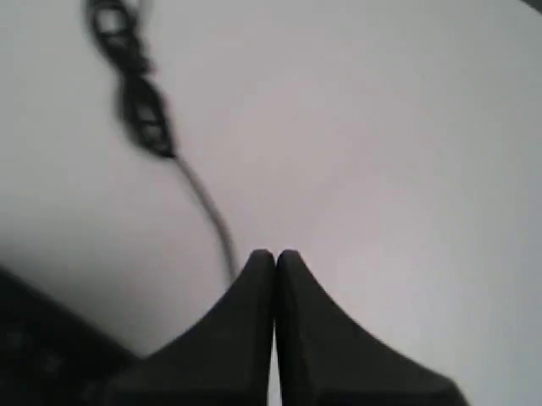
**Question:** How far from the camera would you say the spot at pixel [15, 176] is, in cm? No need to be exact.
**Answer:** 23

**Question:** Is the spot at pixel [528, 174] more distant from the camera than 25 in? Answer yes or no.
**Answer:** no

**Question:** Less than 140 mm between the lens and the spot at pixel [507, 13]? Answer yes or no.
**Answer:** no

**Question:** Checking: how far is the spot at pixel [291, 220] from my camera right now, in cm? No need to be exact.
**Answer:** 23

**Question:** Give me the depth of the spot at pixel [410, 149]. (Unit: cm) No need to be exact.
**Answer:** 26

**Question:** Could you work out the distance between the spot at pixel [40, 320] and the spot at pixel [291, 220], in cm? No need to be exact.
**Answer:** 13

